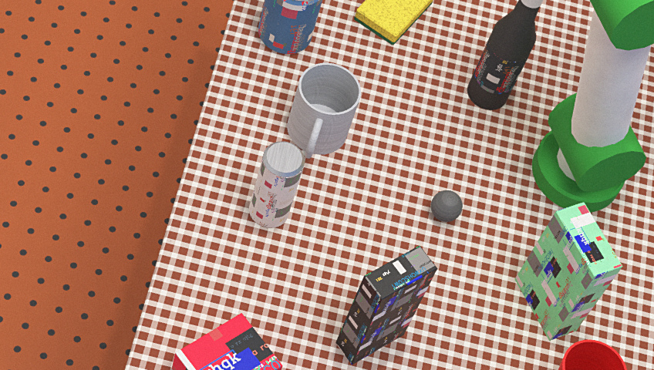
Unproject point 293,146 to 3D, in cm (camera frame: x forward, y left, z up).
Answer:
(185.7, 4.2, 4.9)

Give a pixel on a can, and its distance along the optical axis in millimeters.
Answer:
[276, 184], 1851 millimeters

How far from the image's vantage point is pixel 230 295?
6.171 feet

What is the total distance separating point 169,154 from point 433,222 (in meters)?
0.91

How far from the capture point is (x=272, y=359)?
5.883 ft

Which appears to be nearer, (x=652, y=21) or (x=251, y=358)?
(x=652, y=21)

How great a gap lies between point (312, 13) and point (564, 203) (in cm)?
43.2

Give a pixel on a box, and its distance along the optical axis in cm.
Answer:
[385,304], 173.8 cm

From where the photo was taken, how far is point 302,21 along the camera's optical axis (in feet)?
6.68

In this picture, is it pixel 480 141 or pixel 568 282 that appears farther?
pixel 480 141

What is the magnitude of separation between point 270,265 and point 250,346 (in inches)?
5.93

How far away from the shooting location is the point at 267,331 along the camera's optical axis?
73.36 inches

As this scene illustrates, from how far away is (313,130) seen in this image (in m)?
1.94

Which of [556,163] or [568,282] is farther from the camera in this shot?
[556,163]

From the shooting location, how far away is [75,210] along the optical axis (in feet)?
8.81

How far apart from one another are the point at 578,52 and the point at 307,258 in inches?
22.24

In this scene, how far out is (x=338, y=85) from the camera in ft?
6.61

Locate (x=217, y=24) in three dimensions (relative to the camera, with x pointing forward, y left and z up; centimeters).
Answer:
(296.9, 22.0, 32.2)

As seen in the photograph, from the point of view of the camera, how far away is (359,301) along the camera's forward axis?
1765 mm
